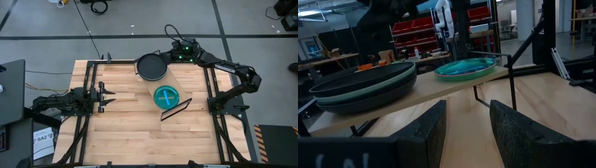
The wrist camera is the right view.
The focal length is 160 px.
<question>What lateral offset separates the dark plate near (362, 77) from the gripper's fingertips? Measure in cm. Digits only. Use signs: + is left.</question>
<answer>+23.2</answer>
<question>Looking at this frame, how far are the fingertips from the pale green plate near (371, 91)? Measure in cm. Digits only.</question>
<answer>20.7</answer>
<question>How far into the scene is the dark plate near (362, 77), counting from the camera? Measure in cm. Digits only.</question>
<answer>37.2</answer>
